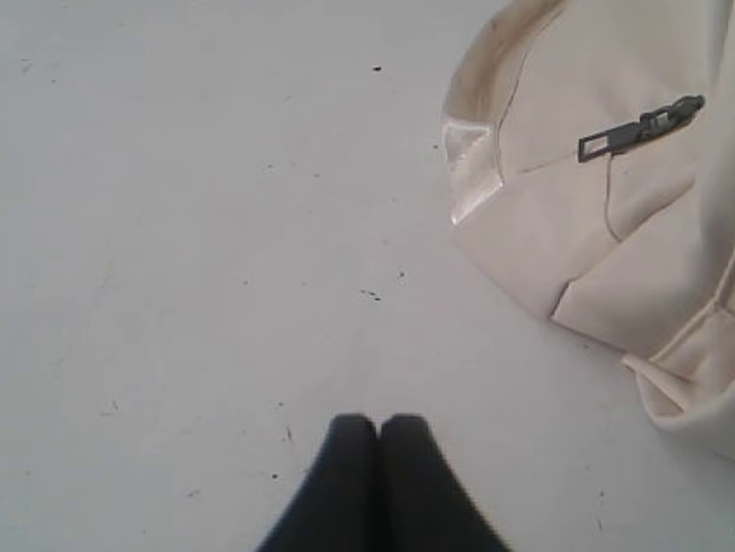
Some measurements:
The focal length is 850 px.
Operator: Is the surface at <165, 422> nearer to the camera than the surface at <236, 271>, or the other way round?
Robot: the surface at <165, 422>
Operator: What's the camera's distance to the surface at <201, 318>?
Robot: 32.2 cm
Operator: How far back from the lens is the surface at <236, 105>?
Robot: 42.3 cm
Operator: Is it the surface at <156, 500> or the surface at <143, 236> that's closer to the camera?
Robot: the surface at <156, 500>
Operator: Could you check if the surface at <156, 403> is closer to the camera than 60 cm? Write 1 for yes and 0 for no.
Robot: 1
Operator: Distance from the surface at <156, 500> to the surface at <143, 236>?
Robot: 12.5 cm
